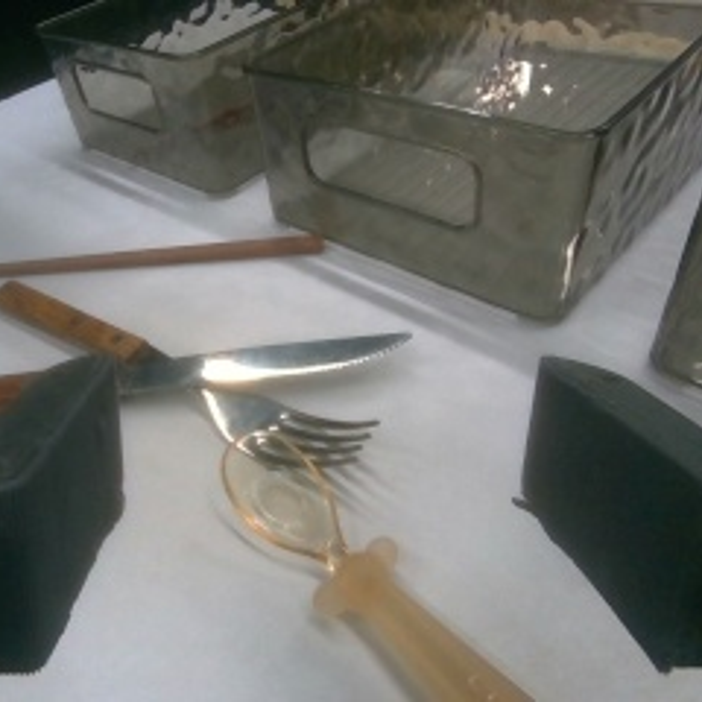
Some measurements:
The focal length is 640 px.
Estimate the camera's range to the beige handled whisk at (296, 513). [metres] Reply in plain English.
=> It's roughly 0.197 m from the lens.
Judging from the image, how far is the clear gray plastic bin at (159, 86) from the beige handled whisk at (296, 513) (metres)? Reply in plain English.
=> Roughly 0.231 m in a straight line.
